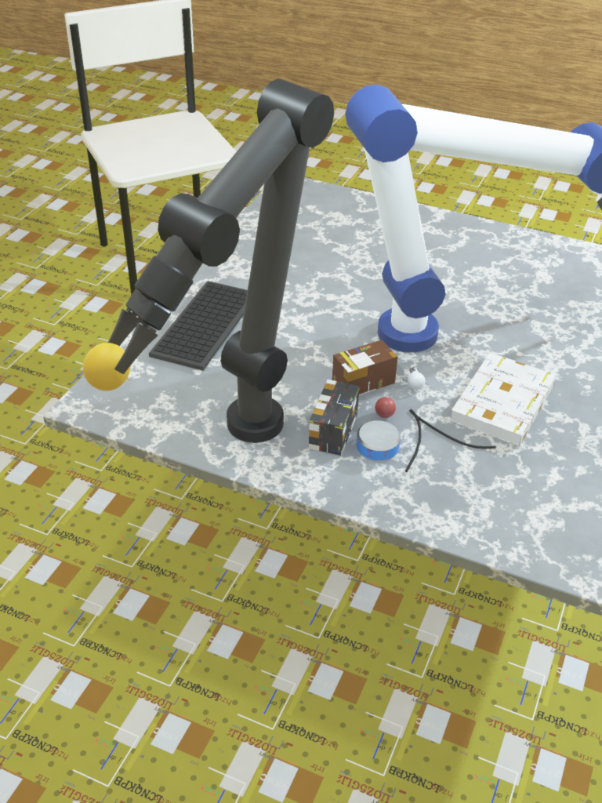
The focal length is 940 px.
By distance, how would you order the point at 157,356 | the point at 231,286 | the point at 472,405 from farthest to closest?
the point at 231,286
the point at 157,356
the point at 472,405

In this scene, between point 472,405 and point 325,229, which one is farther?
point 325,229

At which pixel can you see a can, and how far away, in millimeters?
(378, 440), 1808 millimeters

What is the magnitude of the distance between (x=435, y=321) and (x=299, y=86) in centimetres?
73.5

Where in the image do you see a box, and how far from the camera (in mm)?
(333, 417), 1792 mm

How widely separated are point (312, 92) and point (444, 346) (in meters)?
0.758

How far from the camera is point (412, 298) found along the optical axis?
198.0 cm

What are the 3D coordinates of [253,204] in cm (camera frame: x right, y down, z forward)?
(-12.9, -53.5, 255.0)

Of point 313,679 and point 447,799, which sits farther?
point 313,679

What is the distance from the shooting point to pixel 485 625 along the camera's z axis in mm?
2281

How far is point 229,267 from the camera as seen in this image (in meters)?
2.314

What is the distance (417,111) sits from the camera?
1.747 meters

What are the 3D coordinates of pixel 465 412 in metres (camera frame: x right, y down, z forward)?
(0.329, 0.021, 1.881)

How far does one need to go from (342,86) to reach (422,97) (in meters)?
0.392

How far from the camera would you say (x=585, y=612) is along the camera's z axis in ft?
7.597

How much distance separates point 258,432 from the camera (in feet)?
5.984

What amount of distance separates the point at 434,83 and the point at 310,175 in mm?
834

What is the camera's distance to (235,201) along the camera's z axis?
1.455 m

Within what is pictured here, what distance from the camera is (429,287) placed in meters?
1.973
